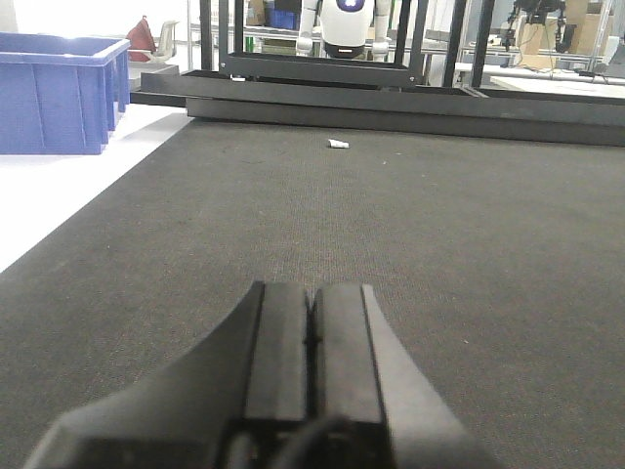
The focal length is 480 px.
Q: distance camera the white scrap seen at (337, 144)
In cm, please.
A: About 85.5 cm
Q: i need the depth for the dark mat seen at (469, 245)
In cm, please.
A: About 50.7 cm
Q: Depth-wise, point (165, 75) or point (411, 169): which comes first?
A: Point (411, 169)
